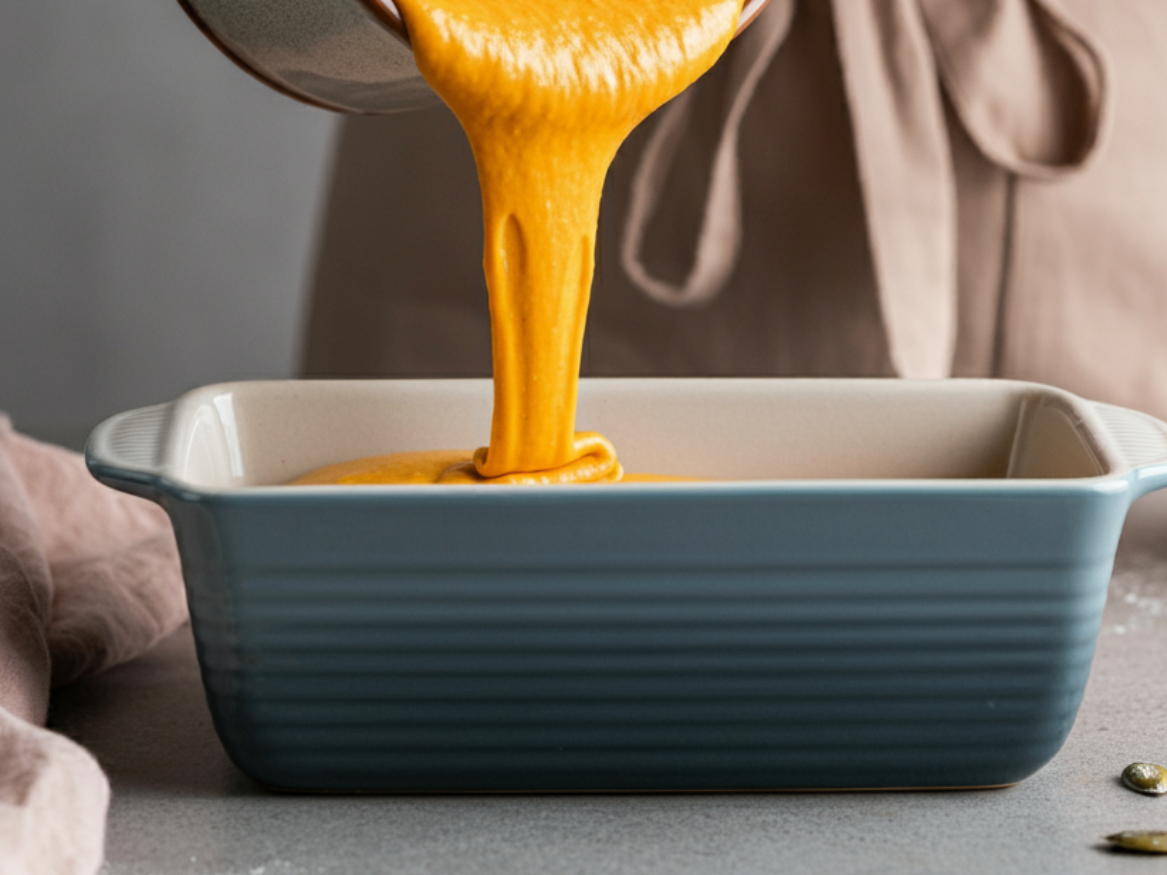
Operator: Say the depth of the point at 484,567.
Robot: The range from the camera to the point at 484,567 is 0.619 m.
Operator: Say the depth of the point at 741,607.
Robot: The range from the camera to the point at 741,607 is 0.624 m.
Operator: Say the depth of the pumpkin seed at 1153,841.
Robot: The range from the camera to the pumpkin seed at 1153,841 is 0.617 m.
Operator: Say the depth of the blue ceramic loaf pan.
Robot: The range from the camera to the blue ceramic loaf pan is 0.622 m.
